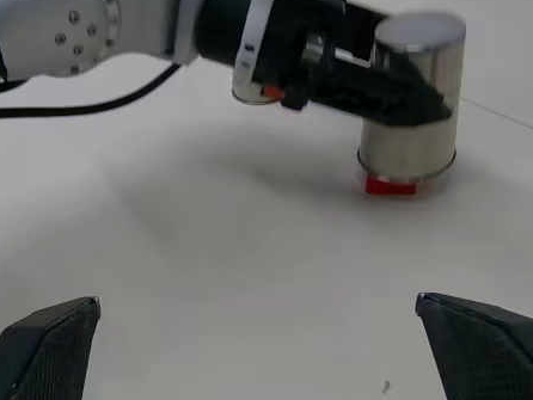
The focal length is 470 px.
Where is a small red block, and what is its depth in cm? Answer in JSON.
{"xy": [387, 185], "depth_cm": 29.2}
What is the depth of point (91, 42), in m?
0.239
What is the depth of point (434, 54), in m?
0.232
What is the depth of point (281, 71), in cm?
23.7
